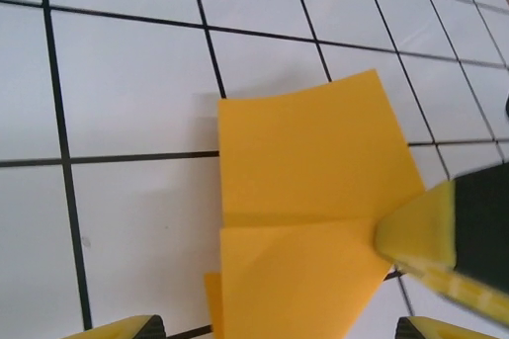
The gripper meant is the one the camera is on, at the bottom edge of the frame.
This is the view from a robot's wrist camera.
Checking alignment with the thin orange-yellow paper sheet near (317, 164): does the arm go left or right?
right

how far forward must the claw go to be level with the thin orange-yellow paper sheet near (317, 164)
12.1 centimetres

